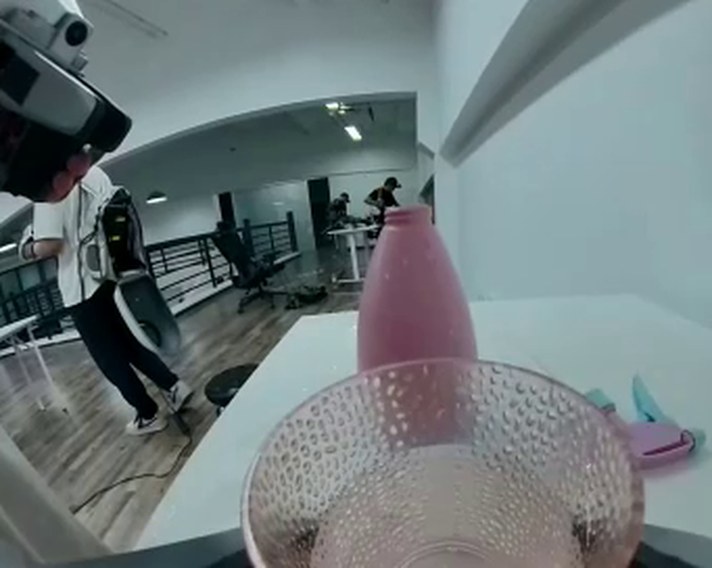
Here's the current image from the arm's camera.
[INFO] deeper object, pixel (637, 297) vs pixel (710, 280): Pixel (637, 297).
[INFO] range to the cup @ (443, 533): 0.077 meters.
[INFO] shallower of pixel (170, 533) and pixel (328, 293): Pixel (170, 533).
